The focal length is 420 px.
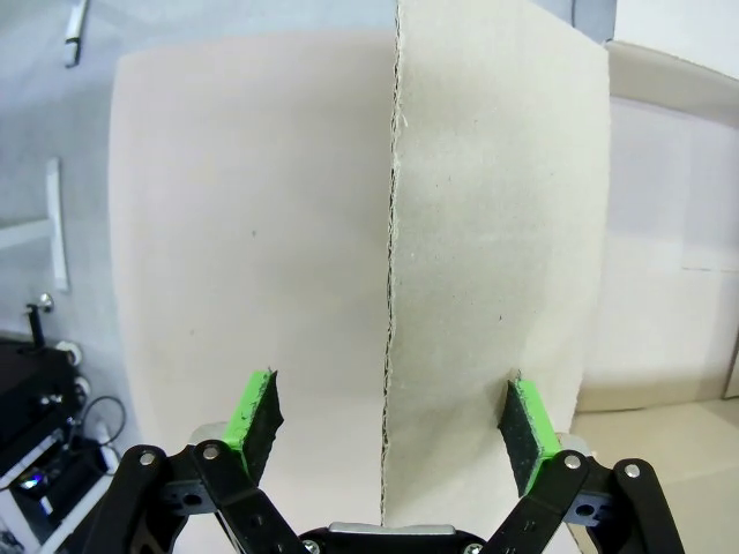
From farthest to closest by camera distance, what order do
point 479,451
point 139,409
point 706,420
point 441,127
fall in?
point 139,409 → point 706,420 → point 479,451 → point 441,127

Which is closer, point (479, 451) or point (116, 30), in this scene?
point (479, 451)

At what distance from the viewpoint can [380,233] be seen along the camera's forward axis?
0.28 meters

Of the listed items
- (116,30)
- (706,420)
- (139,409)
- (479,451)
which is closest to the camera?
(479,451)

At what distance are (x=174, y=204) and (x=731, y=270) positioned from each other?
1.513ft

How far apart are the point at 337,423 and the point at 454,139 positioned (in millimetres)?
263

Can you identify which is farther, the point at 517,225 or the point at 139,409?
the point at 139,409

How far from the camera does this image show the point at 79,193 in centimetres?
115.7

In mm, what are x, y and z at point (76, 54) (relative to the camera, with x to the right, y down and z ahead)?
(-1022, -796, 1038)

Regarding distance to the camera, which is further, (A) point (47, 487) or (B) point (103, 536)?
(A) point (47, 487)

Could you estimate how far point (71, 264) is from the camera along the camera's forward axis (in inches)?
47.93

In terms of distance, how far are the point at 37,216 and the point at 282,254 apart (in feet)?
4.91

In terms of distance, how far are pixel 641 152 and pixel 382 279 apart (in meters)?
0.21

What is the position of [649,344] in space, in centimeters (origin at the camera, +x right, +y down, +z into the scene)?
(22.7, 5.0, 28.6)

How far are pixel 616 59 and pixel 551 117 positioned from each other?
0.10m

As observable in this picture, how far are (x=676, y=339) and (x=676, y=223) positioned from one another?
9.9cm

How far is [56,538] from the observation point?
0.98 meters

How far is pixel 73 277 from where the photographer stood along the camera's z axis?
4.023 feet

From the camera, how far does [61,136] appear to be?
3.658 ft

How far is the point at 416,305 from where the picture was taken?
119mm

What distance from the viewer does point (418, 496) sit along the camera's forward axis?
138 mm

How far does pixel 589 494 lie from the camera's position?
0.08 meters

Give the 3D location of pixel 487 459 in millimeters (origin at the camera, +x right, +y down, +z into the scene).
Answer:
(44, 66, 143)
